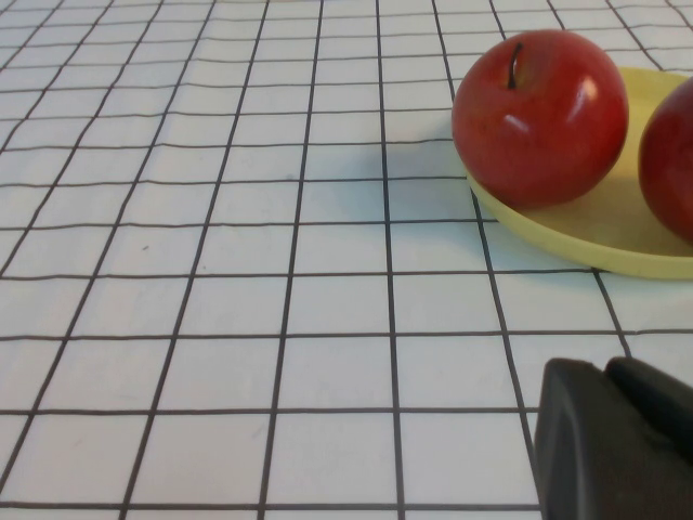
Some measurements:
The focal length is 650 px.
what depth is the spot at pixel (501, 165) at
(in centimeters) Roughly 30.7 cm from the viewpoint.
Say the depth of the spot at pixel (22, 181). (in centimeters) About 39.4 cm.
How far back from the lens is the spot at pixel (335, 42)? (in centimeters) Somewhere near 51.7 cm.
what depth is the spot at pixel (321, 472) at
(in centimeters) About 24.0 cm from the camera.
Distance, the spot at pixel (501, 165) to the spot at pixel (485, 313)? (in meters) About 0.071 m.
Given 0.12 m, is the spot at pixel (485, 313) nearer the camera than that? No.
